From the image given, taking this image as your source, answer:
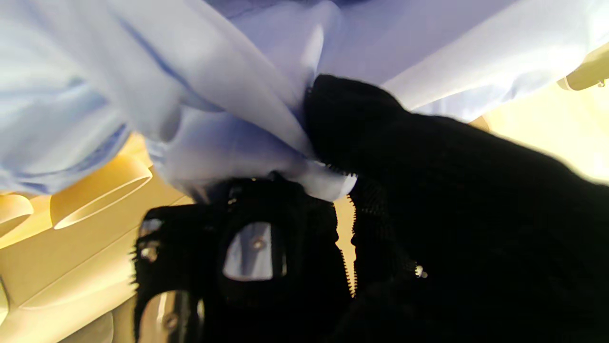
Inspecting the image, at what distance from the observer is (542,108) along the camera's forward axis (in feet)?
1.72

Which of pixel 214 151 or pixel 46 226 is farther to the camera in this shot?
pixel 46 226

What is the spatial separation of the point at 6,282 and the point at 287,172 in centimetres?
41.8

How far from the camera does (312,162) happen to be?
0.301 ft

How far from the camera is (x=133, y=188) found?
349mm

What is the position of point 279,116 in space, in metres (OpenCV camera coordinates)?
(-0.009, -0.018, 0.086)

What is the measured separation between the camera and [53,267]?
30.4 centimetres

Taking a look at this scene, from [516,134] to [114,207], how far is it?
688 mm

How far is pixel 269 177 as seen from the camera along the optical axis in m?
0.09

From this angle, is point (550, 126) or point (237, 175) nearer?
point (237, 175)

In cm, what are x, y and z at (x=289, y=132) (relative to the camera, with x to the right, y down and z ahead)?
(-0.6, -1.3, 8.8)

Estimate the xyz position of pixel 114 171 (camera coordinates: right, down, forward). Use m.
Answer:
(-0.259, 0.001, 0.348)

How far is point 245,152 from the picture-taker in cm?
8.7

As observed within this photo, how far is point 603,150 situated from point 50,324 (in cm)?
100.4

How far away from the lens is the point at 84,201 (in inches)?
13.02

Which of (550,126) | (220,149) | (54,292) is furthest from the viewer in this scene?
(550,126)

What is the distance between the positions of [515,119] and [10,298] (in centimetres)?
81.6

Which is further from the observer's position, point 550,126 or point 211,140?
point 550,126

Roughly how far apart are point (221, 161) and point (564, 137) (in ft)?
2.34

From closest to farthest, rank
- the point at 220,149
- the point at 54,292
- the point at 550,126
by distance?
the point at 220,149, the point at 54,292, the point at 550,126

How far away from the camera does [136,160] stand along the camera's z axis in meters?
0.36

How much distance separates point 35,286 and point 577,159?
0.92 meters

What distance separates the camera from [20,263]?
0.989 ft
